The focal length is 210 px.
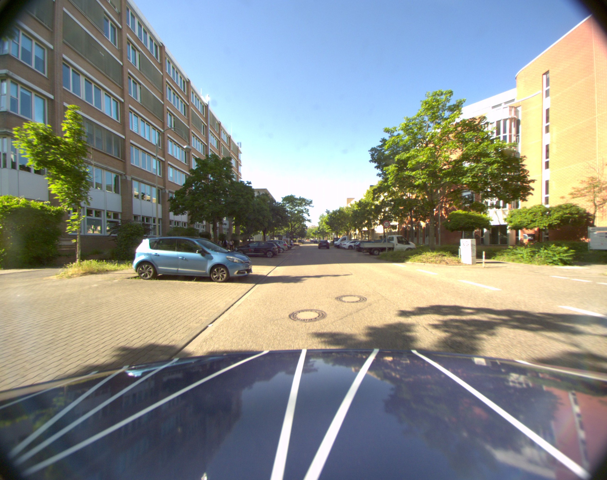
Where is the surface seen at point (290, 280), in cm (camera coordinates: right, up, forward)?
(-62, -161, 898)

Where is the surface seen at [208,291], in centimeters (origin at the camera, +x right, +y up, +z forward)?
(-312, -160, 691)

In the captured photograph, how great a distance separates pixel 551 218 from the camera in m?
18.2

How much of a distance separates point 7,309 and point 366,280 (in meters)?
9.50

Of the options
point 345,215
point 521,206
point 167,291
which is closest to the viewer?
point 167,291

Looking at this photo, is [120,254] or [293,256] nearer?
[120,254]

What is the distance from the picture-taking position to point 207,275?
7648 millimetres

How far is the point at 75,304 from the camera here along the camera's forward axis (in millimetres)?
5093

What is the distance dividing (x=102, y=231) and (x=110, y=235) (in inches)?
103

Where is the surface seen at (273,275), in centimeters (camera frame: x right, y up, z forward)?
(-154, -162, 1063)

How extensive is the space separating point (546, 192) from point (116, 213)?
143 feet

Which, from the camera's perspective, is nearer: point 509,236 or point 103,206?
point 103,206

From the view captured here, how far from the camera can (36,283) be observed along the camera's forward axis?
7.35 m

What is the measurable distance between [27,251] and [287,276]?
1278 cm

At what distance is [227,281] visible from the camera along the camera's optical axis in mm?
7678

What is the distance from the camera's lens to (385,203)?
27.8 metres

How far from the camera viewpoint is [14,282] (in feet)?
24.8

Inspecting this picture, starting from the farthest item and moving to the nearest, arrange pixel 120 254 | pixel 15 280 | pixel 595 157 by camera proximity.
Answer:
pixel 595 157 > pixel 120 254 > pixel 15 280

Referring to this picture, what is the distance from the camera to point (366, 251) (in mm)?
21382

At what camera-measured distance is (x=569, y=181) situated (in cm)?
1902

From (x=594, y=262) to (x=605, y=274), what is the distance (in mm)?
5375

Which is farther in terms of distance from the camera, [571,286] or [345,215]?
[345,215]

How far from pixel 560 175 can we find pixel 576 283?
65.5 feet
